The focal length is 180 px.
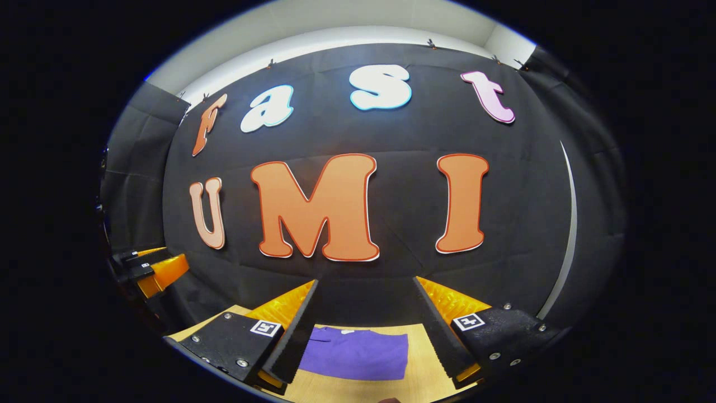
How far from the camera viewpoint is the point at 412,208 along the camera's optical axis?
0.204 m

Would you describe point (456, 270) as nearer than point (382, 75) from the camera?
No

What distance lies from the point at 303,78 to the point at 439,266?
1.176 ft

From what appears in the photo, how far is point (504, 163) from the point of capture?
0.186 meters

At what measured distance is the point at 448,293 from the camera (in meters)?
0.100

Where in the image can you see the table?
[419,375]

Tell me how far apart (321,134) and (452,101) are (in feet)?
0.604

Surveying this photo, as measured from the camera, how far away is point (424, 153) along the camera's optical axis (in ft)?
0.631

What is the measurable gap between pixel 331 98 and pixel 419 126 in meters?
0.118

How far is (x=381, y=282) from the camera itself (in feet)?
0.741

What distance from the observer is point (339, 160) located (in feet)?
0.651

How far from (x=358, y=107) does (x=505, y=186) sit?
235 mm

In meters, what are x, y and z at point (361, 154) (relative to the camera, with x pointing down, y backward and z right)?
(-0.067, -0.196, 0.003)

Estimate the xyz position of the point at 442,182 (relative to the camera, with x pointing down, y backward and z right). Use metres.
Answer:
(-0.032, -0.198, 0.101)

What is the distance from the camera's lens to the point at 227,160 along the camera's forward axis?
201 mm

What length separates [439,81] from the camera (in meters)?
0.174

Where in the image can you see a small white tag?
[347, 332]

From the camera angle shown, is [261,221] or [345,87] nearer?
[345,87]
